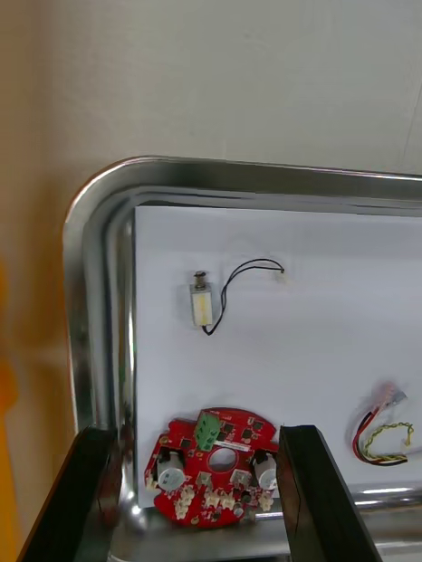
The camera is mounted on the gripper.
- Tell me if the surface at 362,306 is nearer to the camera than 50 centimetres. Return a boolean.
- true
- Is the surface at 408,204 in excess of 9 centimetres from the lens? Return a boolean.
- true
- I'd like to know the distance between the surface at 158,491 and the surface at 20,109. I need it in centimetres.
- 23.9 centimetres
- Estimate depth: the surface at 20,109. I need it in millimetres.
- 152 millimetres
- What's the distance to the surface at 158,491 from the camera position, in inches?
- 9.4 inches
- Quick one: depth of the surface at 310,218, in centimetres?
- 18.5 centimetres
